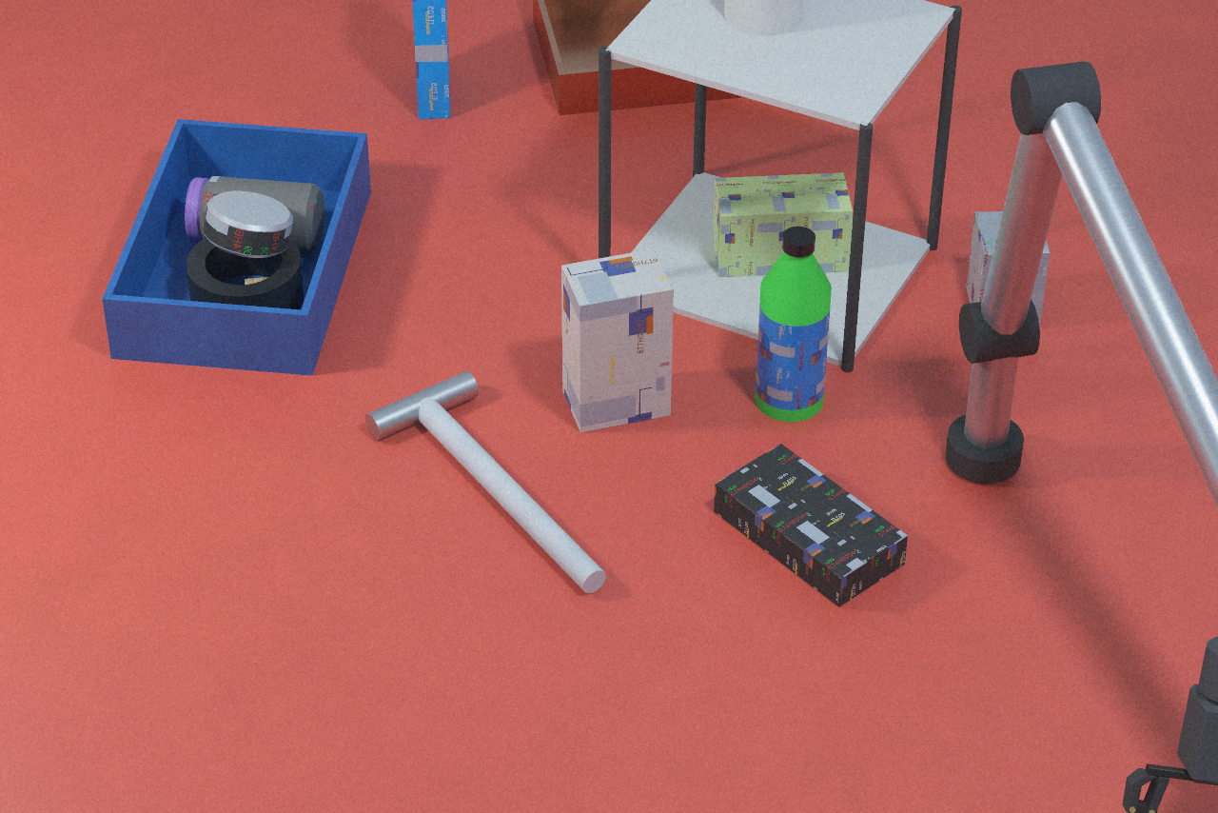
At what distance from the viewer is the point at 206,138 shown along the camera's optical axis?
112.41 inches

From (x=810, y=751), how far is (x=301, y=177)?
0.923 m

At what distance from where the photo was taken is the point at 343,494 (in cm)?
253.2

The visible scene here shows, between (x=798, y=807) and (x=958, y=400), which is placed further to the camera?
(x=958, y=400)

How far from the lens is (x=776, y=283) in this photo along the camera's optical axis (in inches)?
99.32

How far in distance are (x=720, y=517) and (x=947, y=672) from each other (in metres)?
0.271

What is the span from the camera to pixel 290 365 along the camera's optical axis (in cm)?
265.4

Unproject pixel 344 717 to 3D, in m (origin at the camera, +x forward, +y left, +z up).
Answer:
(2.324, 0.223, -0.263)

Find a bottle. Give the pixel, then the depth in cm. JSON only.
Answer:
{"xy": [793, 331], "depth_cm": 253.8}

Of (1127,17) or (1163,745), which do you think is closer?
(1163,745)

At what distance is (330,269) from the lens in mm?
2703

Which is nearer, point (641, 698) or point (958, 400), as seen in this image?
point (641, 698)

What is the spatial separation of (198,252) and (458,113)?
39.9 cm

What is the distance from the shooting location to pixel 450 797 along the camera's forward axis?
7.407 feet

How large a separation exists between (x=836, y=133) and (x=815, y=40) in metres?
0.387

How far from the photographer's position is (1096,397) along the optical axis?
8.657 feet

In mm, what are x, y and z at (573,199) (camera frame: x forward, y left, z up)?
(2875, 37, 217)

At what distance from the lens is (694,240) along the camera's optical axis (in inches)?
110.67

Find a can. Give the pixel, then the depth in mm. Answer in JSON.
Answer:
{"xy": [247, 224], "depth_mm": 2668}
